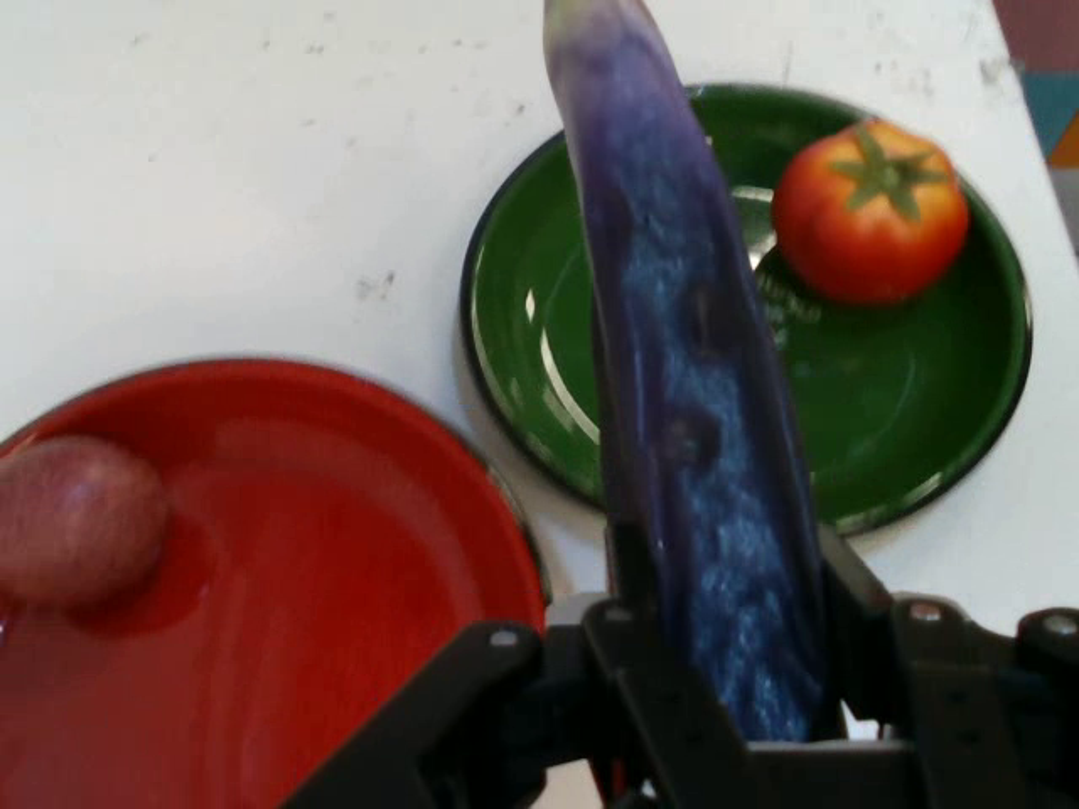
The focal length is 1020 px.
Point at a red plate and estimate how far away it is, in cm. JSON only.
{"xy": [339, 538], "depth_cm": 40.2}
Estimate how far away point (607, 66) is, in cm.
19.0
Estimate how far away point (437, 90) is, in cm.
51.6
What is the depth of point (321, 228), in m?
0.48
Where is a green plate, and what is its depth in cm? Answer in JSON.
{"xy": [907, 391], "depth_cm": 42.0}
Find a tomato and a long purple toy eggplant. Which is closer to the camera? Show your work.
Tomato: at (870, 214), depth ≈ 39.1 cm
Long purple toy eggplant: at (710, 476), depth ≈ 16.3 cm
Depths: 16.3 < 39.1
Closer: long purple toy eggplant
